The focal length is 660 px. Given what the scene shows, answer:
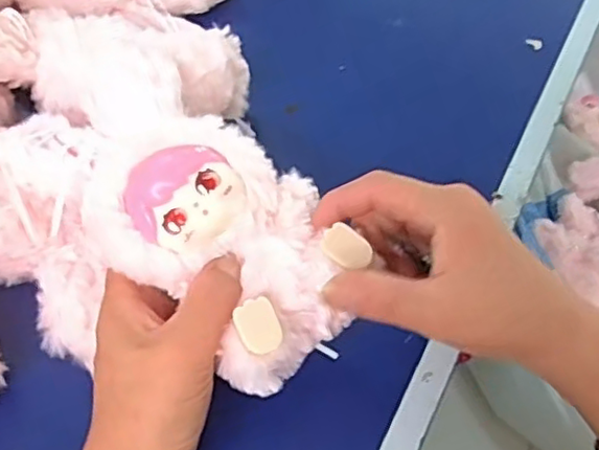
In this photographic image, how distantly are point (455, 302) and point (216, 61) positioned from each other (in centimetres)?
22.8

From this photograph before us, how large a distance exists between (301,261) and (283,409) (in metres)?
0.101

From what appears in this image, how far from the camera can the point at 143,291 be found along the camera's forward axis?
0.338 meters

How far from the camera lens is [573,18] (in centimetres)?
57.3

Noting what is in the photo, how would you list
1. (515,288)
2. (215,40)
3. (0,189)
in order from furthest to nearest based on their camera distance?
(215,40) > (0,189) > (515,288)

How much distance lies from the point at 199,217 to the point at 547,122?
310 mm

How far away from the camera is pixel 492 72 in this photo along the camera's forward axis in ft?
1.844

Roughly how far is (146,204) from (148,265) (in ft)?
0.099

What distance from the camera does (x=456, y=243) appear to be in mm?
308

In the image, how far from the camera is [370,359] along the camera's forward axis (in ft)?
1.288

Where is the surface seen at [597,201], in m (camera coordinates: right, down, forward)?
(0.499, -0.039, 1.100)

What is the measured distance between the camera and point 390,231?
0.336m

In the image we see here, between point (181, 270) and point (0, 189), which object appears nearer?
point (181, 270)

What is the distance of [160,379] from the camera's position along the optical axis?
0.299m

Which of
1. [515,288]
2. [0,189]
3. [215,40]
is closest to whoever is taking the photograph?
[515,288]

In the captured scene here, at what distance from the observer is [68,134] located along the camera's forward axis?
1.285ft

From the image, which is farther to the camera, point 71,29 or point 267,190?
point 71,29

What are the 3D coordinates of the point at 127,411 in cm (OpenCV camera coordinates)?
(-7.8, 8.5, 30.1)

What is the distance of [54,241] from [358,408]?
205 millimetres

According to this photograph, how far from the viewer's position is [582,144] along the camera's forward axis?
1.100m

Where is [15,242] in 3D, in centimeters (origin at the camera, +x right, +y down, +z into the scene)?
(-16.5, 1.0, 38.6)

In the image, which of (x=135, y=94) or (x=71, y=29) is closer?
(x=135, y=94)

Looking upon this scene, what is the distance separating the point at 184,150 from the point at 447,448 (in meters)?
0.663
